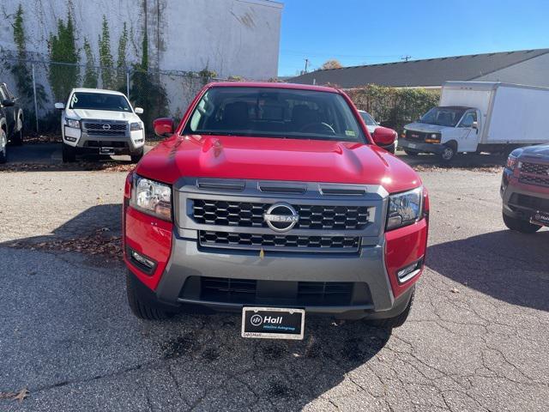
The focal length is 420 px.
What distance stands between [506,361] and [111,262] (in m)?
3.64

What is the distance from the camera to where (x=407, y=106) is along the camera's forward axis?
20469 millimetres

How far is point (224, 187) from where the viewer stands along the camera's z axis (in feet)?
7.80

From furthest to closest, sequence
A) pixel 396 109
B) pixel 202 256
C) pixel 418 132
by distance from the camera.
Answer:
1. pixel 396 109
2. pixel 418 132
3. pixel 202 256

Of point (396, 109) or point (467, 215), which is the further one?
point (396, 109)

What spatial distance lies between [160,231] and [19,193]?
19.0 feet

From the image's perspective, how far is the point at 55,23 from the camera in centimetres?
1602

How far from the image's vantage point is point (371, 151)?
3.23 meters

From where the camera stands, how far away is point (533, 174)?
17.7 ft

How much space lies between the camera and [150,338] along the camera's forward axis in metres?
2.99

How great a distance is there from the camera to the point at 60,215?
591cm

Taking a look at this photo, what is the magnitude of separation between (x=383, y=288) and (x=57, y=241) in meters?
3.94

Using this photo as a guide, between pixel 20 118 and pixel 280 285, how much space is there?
1286 cm

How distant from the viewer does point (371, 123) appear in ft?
45.4

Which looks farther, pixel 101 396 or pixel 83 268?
pixel 83 268

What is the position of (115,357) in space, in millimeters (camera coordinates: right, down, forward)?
(-1043, 992, 2744)

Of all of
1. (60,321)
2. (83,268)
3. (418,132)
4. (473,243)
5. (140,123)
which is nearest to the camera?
(60,321)

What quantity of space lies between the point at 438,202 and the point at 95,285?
6840 mm

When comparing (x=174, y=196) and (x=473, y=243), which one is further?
(x=473, y=243)

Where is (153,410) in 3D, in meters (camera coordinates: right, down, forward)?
(-0.67, 1.12, 2.30)

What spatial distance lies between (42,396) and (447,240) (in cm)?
513

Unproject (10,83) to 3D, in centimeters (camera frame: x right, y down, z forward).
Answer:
(-957, -444, 1520)

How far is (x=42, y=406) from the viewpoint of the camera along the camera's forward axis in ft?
7.46
